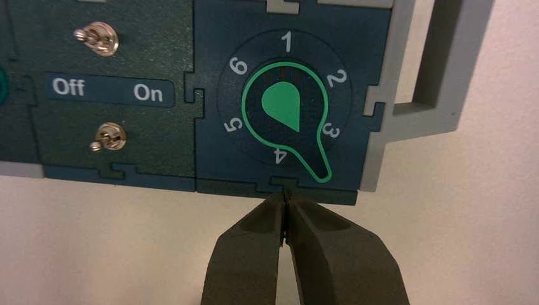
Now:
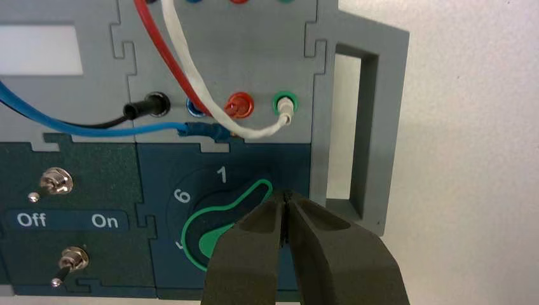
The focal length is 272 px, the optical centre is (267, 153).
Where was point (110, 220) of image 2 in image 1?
[155, 92]
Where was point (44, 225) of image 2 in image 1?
[81, 94]
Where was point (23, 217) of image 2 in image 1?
[59, 83]
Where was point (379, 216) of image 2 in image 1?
[455, 105]
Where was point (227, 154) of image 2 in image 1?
[295, 16]
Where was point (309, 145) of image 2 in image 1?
[389, 10]
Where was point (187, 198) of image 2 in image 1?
[243, 69]
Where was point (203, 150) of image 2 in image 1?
[268, 9]
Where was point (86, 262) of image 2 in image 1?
[123, 141]
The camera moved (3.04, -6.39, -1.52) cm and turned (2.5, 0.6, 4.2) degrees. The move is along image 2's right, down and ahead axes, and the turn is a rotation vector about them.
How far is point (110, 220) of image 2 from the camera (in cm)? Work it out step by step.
Same point in image 1: (155, 92)
Lens distortion: small
Without the rotation = (155, 92) rotated by (-2.5, -0.6, -4.2) degrees = (149, 113)
Disparity in y = 113 - 220 = -107 px
Pixels from centre = 113 - 153 = -40 px
Depth = (focal length × move down - pixels from centre × move ahead) / disparity = (272 × (-6.39) - (-40) × (-1.52)) / (-107) = (-1738.08 - 60.8) / (-107) = -1798.88 / (-107) = 16.8 cm
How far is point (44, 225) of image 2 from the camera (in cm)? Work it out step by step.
Same point in image 1: (81, 94)
Lens distortion: small
Without the rotation = (81, 94) rotated by (-2.5, -0.6, -4.2) degrees = (75, 120)
Disparity in y = 120 - 225 = -105 px
Pixels from centre = 120 - 153 = -33 px
Depth = (focal length × move down - pixels from centre × move ahead) / disparity = (272 × (-6.39) - (-33) × (-1.52)) / (-105) = (-1738.08 - 50.16) / (-105) = -1788.24 / (-105) = 17.0 cm
